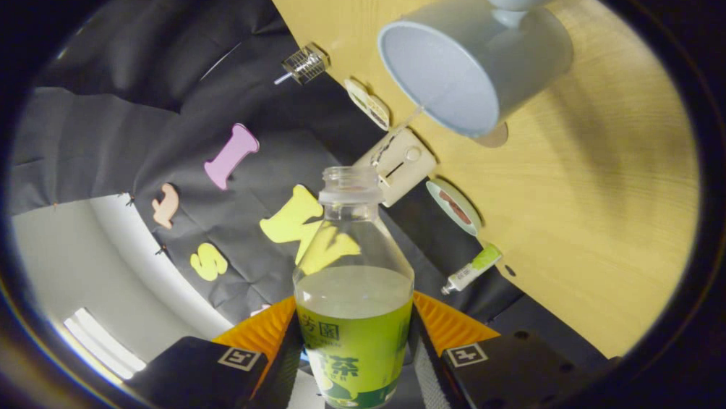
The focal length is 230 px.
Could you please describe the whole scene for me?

A gripper with orange and black jaws is holding a clear bottle with a green label, seen through a round fisheye view. Behind it is a light wooden surface with a pale blue-grey cylindrical container and several small items, including a green and white tube. Dark fabric with pink, yellow and orange letter-like shapes hangs on the other side, and a bright light shows at the lower left.

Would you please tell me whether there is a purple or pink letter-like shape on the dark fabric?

Yes, there is a pinkish-purple letter-like shape on the dark fabric.

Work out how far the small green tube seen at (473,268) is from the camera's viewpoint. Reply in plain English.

Its depth is about 0.576 m.

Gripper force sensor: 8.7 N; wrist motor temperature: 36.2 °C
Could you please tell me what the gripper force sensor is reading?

The gripper force sensor is reading 8.7 N.

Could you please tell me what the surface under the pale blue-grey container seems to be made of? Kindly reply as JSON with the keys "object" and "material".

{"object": "surface under the container", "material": "wood or wood-effect laminate"}

